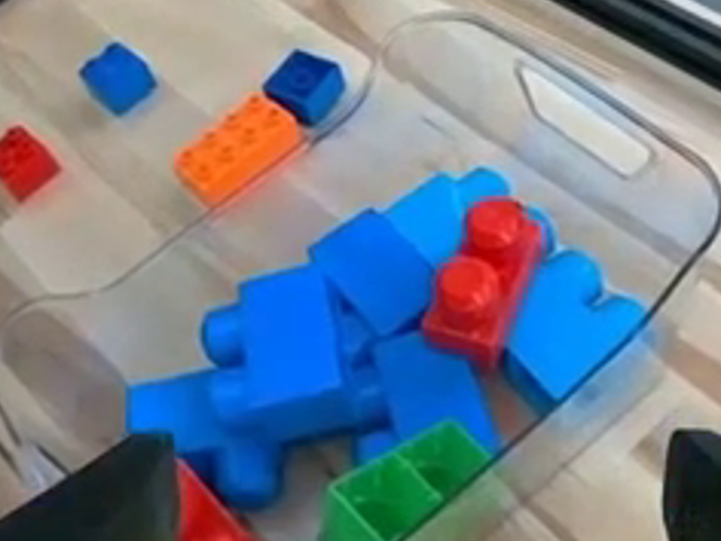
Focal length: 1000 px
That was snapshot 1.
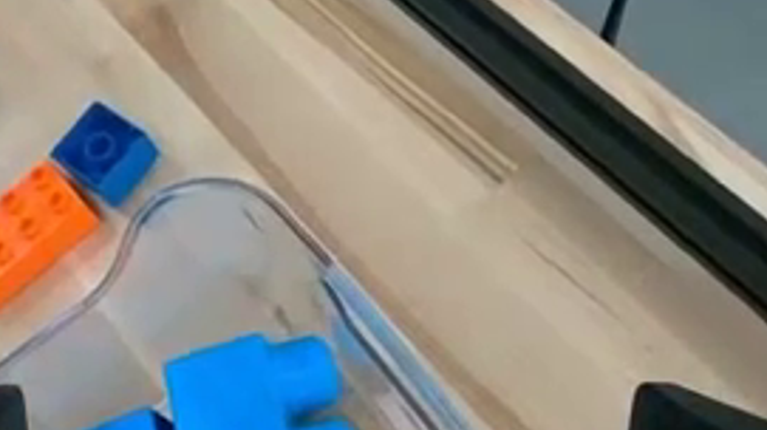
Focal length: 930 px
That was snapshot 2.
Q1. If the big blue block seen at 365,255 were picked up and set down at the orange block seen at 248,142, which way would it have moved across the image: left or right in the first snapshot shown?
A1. Left

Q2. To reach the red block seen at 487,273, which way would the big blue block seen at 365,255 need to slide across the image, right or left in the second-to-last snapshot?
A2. Right

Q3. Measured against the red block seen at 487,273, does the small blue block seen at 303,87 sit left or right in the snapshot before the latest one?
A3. Left

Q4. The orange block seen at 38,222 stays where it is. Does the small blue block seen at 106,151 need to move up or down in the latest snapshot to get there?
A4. Down

